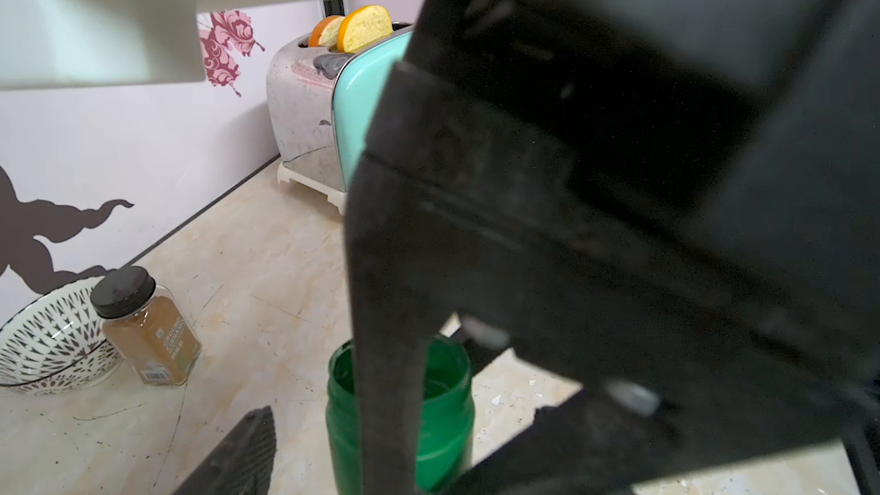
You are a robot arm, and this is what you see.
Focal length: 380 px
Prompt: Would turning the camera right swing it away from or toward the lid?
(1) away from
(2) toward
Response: (1) away from

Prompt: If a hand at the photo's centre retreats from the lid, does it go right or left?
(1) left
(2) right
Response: (2) right

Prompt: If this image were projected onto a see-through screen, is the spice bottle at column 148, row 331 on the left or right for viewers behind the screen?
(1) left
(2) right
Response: (2) right

